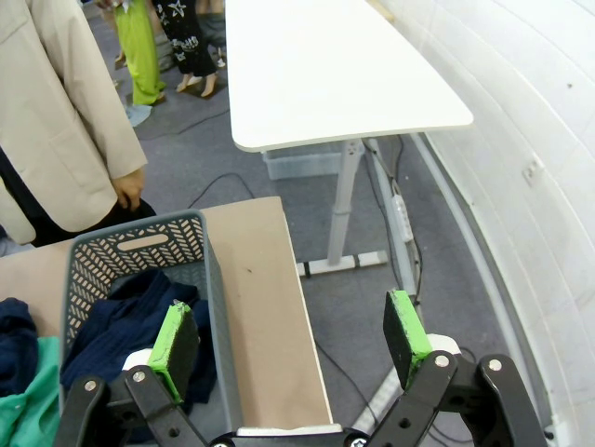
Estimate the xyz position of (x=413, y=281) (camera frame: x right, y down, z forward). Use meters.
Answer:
(0.516, 0.225, 1.459)

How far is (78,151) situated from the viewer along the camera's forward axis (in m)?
0.612

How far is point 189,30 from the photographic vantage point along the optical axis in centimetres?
197.6

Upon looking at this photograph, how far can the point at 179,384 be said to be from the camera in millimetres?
106

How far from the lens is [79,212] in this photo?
693 millimetres

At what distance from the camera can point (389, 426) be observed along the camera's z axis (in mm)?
68

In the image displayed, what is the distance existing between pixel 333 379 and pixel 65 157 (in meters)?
1.171

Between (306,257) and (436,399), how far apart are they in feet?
4.832

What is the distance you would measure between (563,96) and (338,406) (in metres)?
1.392

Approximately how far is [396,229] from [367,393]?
2.551ft

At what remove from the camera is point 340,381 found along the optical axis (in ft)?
4.066

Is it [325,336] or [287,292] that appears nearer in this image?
[287,292]

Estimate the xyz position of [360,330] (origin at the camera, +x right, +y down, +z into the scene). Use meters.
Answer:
(0.255, 0.408, 1.354)

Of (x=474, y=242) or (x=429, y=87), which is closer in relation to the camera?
(x=429, y=87)

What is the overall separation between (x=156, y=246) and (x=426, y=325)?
4.025 ft

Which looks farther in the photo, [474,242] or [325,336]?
[474,242]

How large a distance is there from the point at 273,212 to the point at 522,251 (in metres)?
1.169

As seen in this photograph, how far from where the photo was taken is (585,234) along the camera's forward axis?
0.842 m

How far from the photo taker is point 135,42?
186.8 cm

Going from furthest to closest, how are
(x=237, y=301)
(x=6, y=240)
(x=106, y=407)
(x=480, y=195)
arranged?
(x=6, y=240) > (x=480, y=195) > (x=237, y=301) > (x=106, y=407)

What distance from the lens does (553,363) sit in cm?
101.5

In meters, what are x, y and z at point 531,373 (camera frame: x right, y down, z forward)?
(1.025, 0.626, 1.149)

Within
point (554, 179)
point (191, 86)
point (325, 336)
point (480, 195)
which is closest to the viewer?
point (554, 179)
